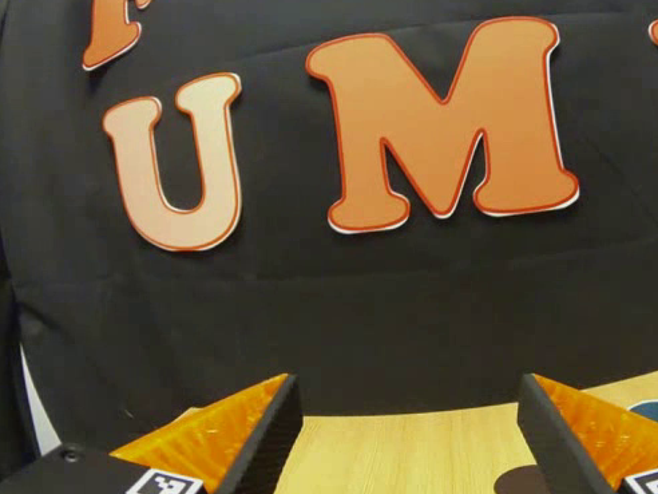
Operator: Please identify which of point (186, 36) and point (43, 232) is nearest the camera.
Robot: point (186, 36)
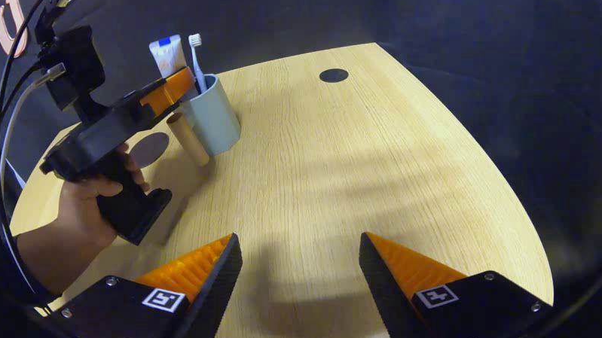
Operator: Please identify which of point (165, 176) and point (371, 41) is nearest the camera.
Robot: point (165, 176)
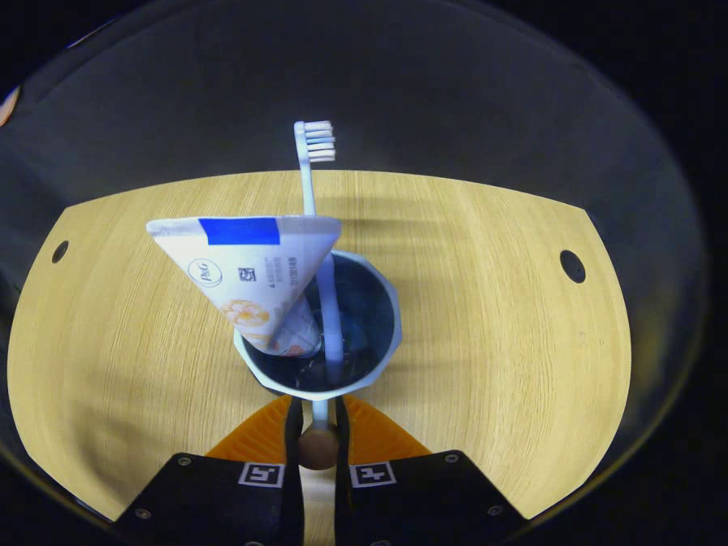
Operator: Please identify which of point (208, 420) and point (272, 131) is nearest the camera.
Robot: point (208, 420)
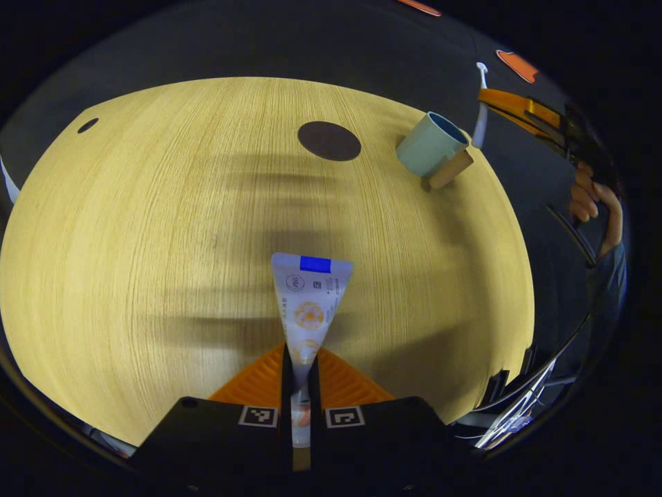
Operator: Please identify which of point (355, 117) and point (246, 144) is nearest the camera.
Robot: point (246, 144)
